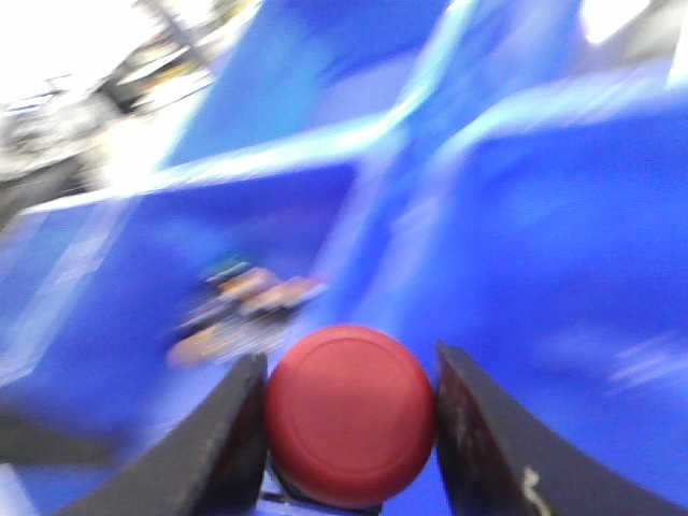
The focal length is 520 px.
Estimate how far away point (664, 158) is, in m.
0.234
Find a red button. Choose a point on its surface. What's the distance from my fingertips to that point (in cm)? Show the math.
Where the fingertips would meet: at (351, 390), depth ≈ 11.7 cm
Red button: at (349, 403), depth ≈ 10.3 cm
Forward = object depth - fingertip depth = 10.3 - 11.7 = -1.4 cm
Right of the fingertips ≈ 0.0 cm
Down from the fingertips ≈ -0.1 cm
Straight-line distance = sqrt(forward^2 + right^2 + down^2) = sqrt((-1.4)^2 + 0.0^2 + (-0.1)^2) = 1.4 cm
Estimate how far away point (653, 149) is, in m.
0.232
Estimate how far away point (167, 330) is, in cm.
60.0
